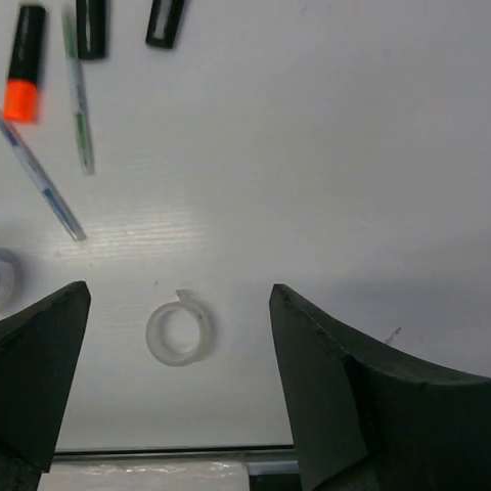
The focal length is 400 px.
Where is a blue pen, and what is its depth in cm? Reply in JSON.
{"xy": [33, 168], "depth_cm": 35.3}
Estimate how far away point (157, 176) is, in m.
0.34
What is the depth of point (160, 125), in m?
0.34
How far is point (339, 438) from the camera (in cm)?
8.1
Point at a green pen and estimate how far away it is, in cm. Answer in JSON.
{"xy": [78, 102], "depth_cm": 34.7}
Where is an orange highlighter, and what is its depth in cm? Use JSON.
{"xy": [21, 94], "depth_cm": 34.6}
